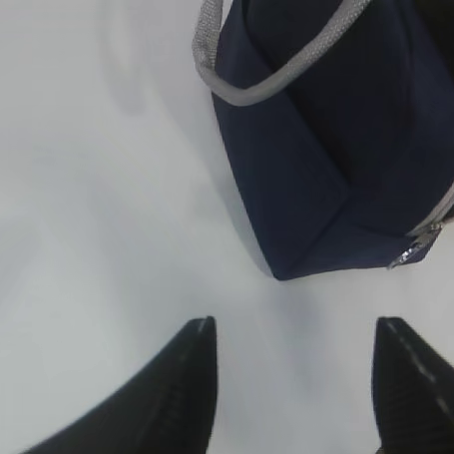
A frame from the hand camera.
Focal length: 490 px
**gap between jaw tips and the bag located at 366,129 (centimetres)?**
17.7 cm.

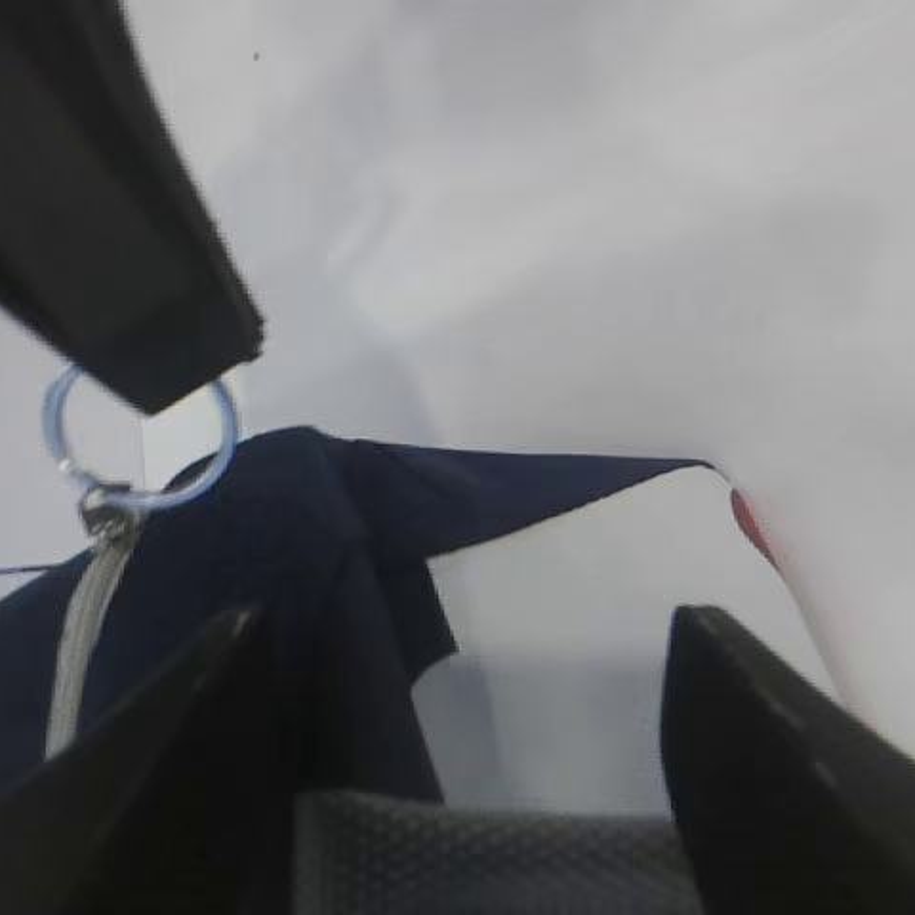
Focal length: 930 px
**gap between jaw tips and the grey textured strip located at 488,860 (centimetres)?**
2.2 cm.

